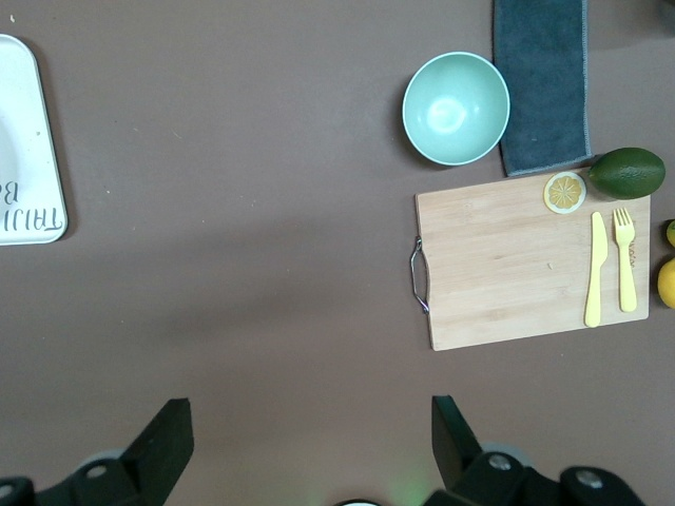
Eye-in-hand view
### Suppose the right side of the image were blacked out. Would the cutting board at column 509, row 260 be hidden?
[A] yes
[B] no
A

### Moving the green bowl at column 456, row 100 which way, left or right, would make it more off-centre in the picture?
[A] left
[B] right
B

